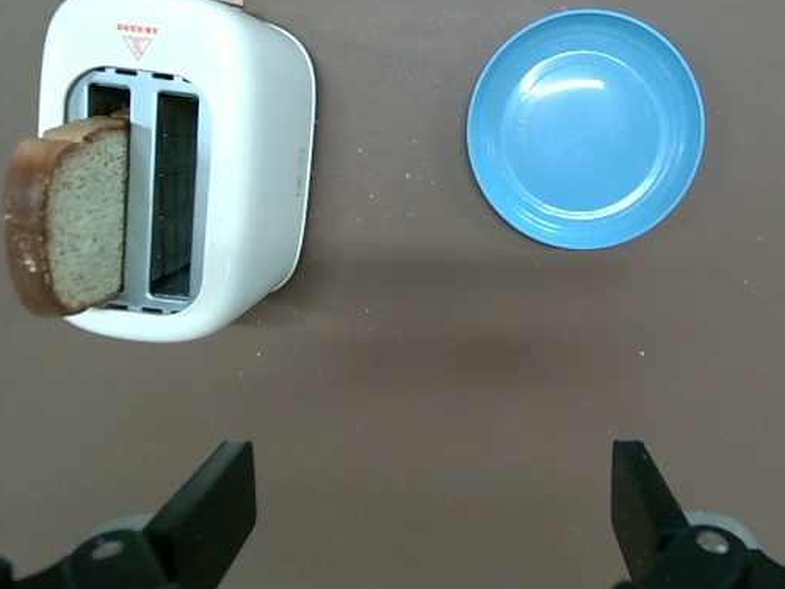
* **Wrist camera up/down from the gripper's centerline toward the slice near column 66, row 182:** Up.
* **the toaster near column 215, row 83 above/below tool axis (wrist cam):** Up 129 millimeters.
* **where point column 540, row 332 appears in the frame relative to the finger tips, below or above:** Above.
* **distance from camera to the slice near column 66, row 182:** 313 millimeters.
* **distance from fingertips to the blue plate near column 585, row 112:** 404 millimeters.
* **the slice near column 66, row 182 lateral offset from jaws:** Left 202 millimeters.
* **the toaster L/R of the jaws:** Left.
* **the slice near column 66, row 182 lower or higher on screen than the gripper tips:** Higher.
